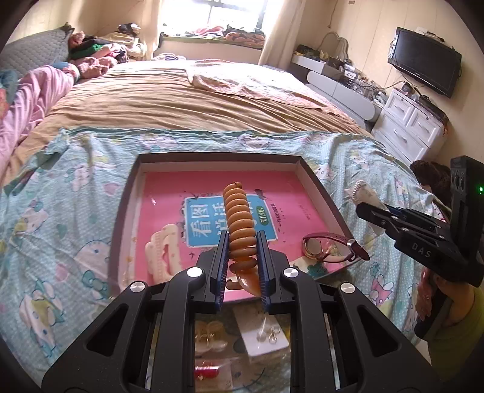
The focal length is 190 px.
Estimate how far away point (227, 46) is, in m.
2.034
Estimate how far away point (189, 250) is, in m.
0.212
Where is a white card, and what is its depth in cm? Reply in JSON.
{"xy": [266, 336], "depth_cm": 13.6}
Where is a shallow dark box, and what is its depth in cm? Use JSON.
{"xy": [121, 218], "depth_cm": 19.0}
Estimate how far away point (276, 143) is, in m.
0.427
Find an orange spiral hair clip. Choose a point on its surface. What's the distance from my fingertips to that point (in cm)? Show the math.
Where the fingertips would meet: pixel (241, 241), depth: about 13.1 cm
Orange spiral hair clip: pixel (239, 224), depth: about 11.5 cm
Forward = object depth - fingertip depth = 11.5 - 13.1 = -1.6 cm
Right of the fingertips: about -0.1 cm
Down from the fingertips: about -1.5 cm
Distance = sqrt(forward^2 + right^2 + down^2) = sqrt((-1.6)^2 + (-0.1)^2 + (-1.5)^2) = 2.2 cm
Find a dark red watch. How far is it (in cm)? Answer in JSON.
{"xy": [330, 248], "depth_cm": 25.3}
